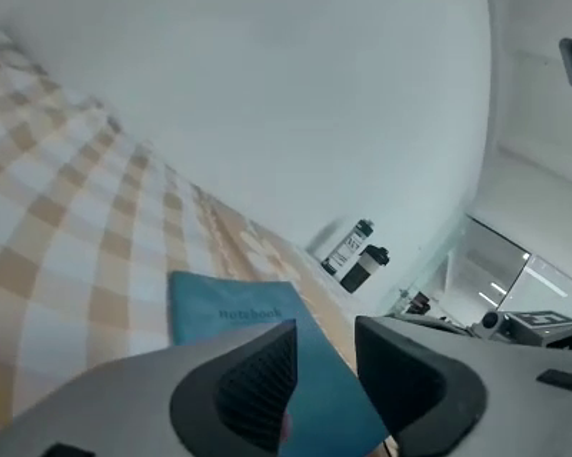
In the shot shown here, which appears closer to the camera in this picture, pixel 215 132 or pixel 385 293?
pixel 215 132

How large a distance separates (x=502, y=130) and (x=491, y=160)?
0.457 metres

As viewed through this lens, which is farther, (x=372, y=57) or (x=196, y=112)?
(x=372, y=57)

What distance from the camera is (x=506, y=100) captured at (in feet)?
4.456

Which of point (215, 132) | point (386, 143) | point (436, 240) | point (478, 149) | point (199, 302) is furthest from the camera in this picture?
point (436, 240)

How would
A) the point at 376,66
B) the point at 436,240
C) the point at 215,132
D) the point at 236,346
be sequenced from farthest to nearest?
the point at 436,240, the point at 376,66, the point at 215,132, the point at 236,346

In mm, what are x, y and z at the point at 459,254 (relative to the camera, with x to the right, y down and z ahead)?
(3017, 547, 3026)

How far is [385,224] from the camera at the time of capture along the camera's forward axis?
1.080 m

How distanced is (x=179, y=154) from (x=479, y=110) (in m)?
1.793

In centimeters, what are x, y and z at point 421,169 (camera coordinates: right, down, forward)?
(71.1, -31.3, 96.6)

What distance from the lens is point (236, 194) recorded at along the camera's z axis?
57.5cm

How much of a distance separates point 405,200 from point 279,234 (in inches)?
30.46

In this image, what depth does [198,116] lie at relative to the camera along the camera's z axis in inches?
16.68

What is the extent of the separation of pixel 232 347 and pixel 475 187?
9.179 ft

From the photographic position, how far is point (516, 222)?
1.694m

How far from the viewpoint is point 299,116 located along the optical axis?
0.524 metres

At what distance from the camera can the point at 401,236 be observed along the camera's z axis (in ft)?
4.221

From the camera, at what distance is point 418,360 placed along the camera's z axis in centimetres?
5.9

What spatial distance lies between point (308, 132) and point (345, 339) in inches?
20.57

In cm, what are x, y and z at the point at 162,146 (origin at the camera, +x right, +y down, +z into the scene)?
(-26.9, -16.7, 42.6)

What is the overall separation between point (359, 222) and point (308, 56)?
0.591 metres

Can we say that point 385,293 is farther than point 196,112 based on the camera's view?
Yes

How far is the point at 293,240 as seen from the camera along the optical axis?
78.8 cm
